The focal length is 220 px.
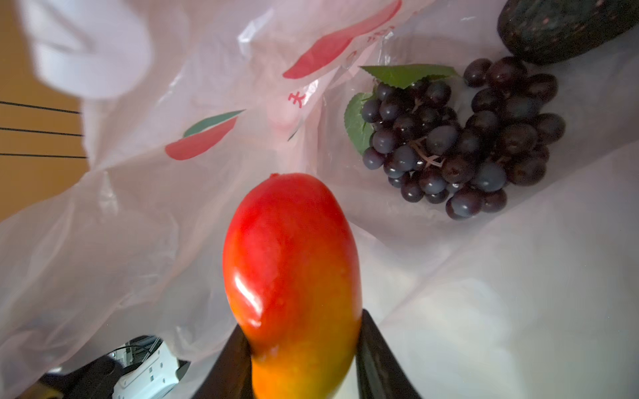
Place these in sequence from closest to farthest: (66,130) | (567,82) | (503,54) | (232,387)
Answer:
(232,387), (567,82), (503,54), (66,130)

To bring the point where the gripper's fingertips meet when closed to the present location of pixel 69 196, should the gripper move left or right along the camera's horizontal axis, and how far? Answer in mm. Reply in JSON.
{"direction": "left", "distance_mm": 109}

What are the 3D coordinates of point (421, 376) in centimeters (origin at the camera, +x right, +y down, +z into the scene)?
(10.5, 16.5, 21.5)

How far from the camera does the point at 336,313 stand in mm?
71

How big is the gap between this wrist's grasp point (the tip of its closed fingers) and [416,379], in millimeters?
201

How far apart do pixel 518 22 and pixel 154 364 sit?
48.6 cm

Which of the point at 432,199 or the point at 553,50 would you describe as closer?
the point at 553,50

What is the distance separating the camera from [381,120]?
7.34 inches

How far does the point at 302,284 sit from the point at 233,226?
0.029m

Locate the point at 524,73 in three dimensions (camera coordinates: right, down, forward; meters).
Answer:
(0.130, -0.068, 0.137)

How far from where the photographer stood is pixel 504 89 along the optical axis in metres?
0.142

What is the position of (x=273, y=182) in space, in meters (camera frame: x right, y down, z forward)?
(-0.014, -0.004, 0.080)

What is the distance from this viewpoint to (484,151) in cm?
14.5

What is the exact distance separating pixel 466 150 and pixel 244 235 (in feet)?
0.482

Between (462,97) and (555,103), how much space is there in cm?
5.2

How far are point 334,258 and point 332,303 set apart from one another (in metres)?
0.013

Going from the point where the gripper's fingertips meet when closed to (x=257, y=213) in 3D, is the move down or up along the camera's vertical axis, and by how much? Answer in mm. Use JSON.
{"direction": "up", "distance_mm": 44}

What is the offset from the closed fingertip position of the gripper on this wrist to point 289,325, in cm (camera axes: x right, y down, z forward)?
(-0.6, -1.4, -2.8)

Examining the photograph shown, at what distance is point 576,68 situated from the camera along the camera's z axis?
0.449 feet

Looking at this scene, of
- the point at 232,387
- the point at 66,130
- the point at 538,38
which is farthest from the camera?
the point at 66,130

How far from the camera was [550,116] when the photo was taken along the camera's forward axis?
131mm

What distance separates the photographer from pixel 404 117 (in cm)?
17.0

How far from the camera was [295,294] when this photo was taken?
0.220ft

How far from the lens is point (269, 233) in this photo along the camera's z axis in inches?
2.73

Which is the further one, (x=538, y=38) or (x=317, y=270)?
(x=538, y=38)

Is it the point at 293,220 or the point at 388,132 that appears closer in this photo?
the point at 293,220
